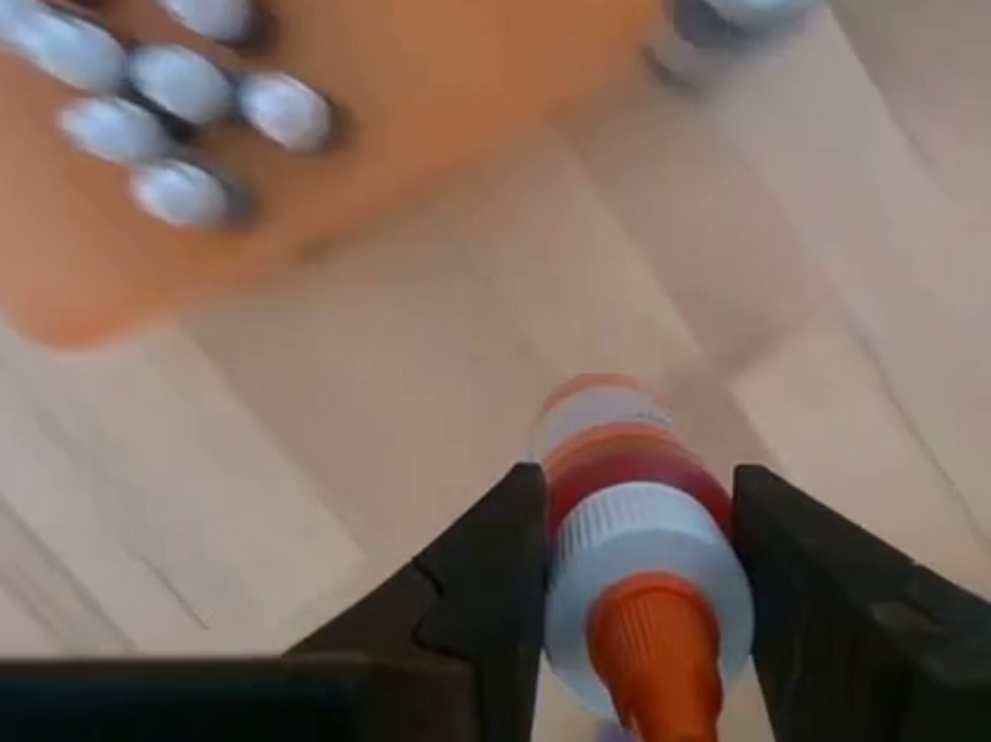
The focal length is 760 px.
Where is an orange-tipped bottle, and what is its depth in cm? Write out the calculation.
Position in the image: (651, 597)
Opposite edges: (550, 586), (742, 577)
Apparent size = √((742 − 550)² + (586 − 577)²) = 192 px
Actual size ≈ 2.3 cm
Depth = focal length × actual size ÷ apparent size = 760 × 2.3 ÷ 192 = 9.1 cm
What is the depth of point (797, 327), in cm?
26.0
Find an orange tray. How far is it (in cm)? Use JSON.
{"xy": [452, 45], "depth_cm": 24.1}
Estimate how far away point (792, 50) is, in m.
0.24
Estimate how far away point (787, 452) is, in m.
0.27
